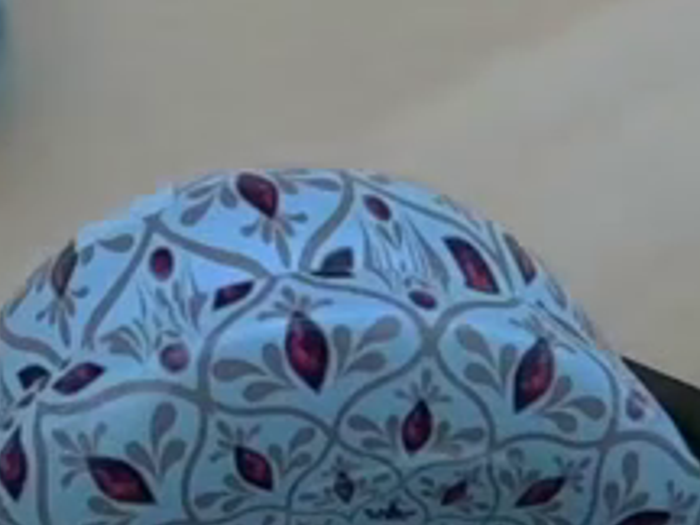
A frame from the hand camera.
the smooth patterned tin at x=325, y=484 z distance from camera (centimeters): 7.0
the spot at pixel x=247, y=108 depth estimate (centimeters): 20.6
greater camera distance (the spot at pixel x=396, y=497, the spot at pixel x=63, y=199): spot at pixel x=63, y=199
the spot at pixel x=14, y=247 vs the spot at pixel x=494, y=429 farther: spot at pixel x=14, y=247
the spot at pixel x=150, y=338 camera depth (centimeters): 6.8
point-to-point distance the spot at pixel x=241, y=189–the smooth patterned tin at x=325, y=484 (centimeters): 2.2
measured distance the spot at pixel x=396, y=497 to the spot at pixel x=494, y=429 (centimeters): 0.8
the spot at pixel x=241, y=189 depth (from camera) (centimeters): 7.8
